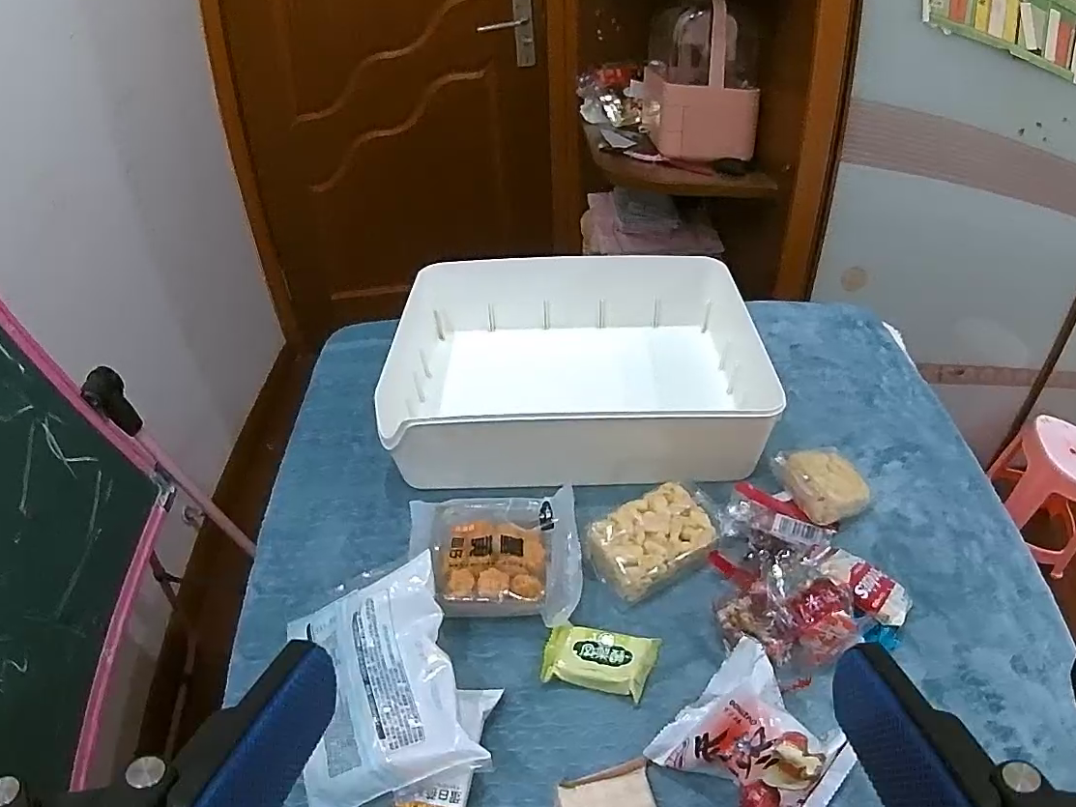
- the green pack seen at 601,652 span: 7 cm
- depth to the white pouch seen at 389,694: 32 cm
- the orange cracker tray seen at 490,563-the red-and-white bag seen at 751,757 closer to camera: the red-and-white bag
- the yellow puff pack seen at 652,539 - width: 7 cm
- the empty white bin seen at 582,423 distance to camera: 42 cm
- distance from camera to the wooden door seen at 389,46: 108 cm
